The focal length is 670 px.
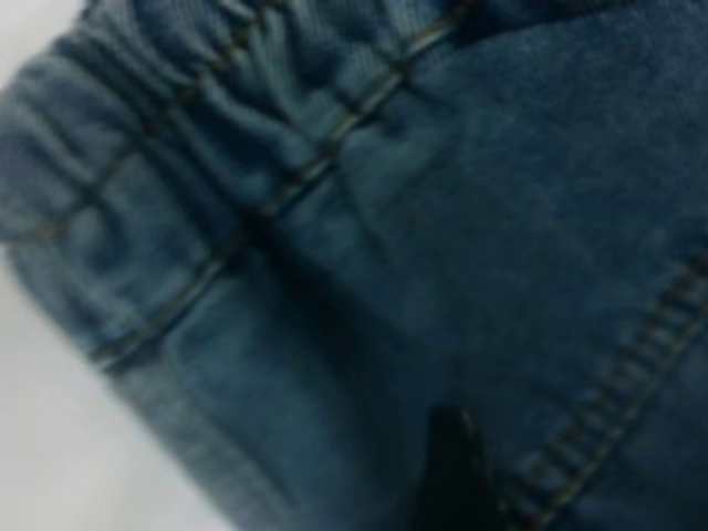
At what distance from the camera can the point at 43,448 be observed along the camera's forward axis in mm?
203

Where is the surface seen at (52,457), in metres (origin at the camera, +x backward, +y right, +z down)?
(-0.203, -0.088, 0.056)

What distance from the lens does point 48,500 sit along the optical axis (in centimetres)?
20.9

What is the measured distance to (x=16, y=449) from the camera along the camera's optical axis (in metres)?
0.205

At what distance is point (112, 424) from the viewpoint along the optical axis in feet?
0.641

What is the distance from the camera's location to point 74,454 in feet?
0.660

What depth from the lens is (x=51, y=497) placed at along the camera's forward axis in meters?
0.208

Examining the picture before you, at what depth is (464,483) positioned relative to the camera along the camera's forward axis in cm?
9.6

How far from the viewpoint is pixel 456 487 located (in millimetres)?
94

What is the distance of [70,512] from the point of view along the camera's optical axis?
0.684ft
